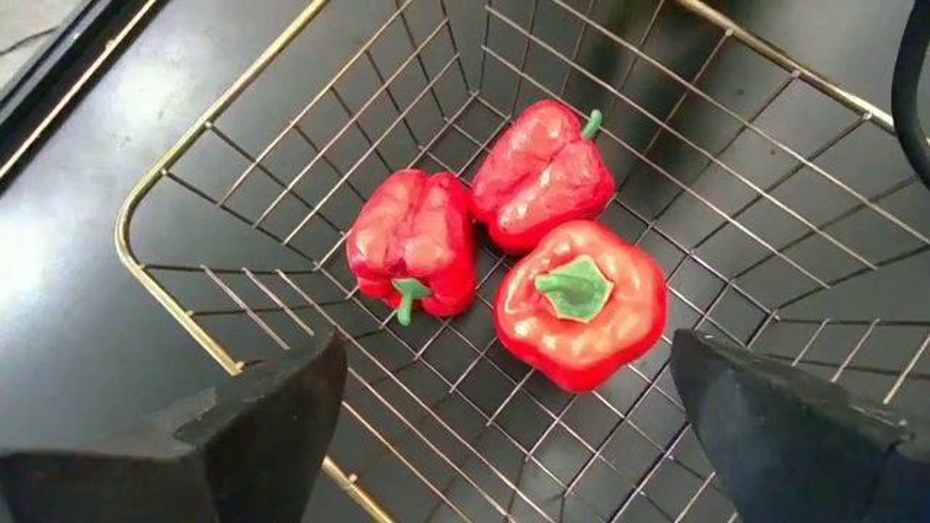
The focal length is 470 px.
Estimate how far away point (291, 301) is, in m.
0.299
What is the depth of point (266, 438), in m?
0.071
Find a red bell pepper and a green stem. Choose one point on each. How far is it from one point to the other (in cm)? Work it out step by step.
Red bell pepper: at (544, 180), depth: about 23.6 cm
Green stem: at (596, 118), depth: about 25.0 cm
Gap across the image: about 4.7 cm
Depth gap = 25.0 - 23.6 = 1.4 cm
Straight-line distance = sqrt(gap across the image^2 + depth gap^2) = sqrt(4.7^2 + 1.4^2) = 4.9 cm
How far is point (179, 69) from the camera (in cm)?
33.9
